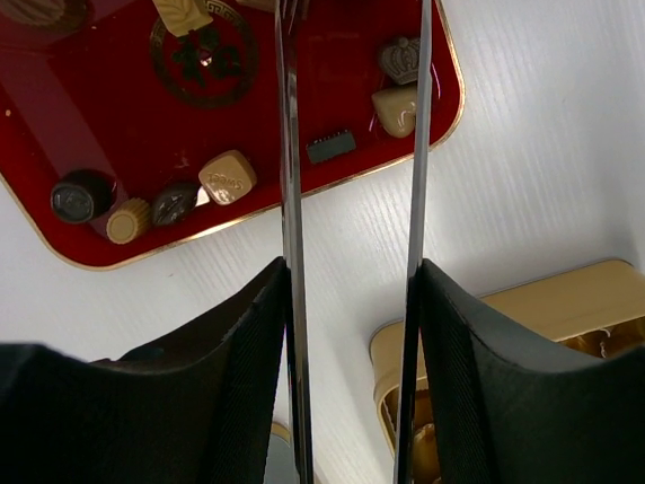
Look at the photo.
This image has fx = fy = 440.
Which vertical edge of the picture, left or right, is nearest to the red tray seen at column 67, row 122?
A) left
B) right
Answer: A
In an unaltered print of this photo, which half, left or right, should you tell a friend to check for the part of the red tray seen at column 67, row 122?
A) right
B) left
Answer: B
